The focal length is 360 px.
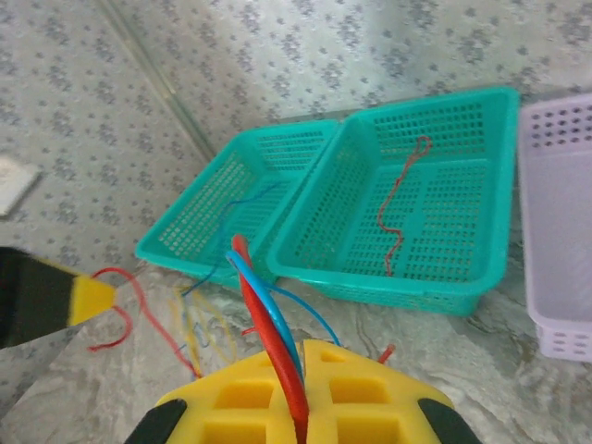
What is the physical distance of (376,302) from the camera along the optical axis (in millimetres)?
450

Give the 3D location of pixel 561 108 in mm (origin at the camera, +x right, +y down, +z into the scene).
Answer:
(346, -149, 467)

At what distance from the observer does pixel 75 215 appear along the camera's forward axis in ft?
2.393

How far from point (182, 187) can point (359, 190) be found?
509 millimetres

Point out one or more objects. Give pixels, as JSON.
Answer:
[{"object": "red cable", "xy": [268, 332]}, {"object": "blue cable", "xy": [264, 291]}]

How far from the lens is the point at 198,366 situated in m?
0.511

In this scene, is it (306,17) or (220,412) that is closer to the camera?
(220,412)

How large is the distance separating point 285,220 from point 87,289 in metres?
0.296

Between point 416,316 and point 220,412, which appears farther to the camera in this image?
point 416,316

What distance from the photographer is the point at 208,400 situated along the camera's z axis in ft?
0.211

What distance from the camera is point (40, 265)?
23.6 centimetres

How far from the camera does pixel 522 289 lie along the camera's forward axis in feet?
1.309

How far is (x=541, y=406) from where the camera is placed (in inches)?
12.58

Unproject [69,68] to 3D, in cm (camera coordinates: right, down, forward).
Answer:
(-44.7, -30.2, 70.2)

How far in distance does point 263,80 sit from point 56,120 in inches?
16.03

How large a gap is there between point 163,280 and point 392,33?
0.585 metres

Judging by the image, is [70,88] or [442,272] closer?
[442,272]

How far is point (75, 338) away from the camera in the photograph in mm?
679
